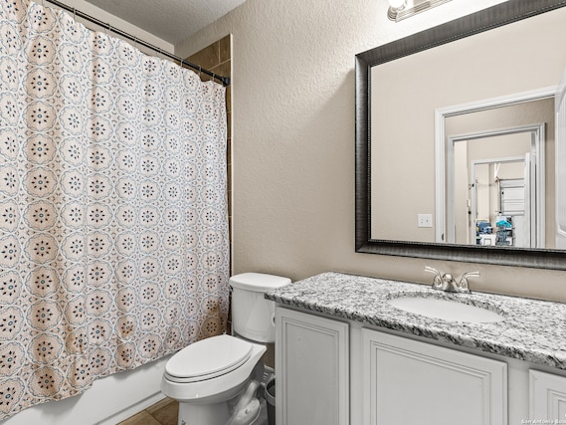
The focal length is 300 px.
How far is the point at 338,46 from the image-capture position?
1591 mm

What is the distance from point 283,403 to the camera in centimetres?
120

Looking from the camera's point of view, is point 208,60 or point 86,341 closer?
point 86,341

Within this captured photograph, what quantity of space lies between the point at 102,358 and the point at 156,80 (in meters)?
1.55

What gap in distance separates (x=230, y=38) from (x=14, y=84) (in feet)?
4.43

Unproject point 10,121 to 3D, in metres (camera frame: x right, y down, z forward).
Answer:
(-1.13, -0.37, 1.27)

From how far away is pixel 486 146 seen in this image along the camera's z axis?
1.19 metres

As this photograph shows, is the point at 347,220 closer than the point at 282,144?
Yes

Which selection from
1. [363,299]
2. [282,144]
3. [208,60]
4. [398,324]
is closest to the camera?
[398,324]

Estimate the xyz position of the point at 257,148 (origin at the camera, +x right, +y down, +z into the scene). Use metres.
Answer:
(-0.17, -0.42, 2.02)

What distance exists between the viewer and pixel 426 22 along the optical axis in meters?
1.32

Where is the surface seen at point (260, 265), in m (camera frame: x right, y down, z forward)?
(-0.15, 0.35, 2.01)

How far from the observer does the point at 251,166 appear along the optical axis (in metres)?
2.06

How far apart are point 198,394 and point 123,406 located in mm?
744

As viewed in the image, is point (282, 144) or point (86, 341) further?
point (282, 144)

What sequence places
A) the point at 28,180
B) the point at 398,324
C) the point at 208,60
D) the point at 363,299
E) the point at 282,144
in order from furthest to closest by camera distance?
the point at 208,60
the point at 282,144
the point at 28,180
the point at 363,299
the point at 398,324

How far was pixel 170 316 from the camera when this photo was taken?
6.06 ft

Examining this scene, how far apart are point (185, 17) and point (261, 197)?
1.43m

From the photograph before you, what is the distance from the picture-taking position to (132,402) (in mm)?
1721

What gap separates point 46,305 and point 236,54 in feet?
6.11

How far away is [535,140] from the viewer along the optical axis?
42.4 inches

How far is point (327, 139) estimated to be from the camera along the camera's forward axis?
1.65 metres

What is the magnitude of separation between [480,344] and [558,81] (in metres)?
0.96
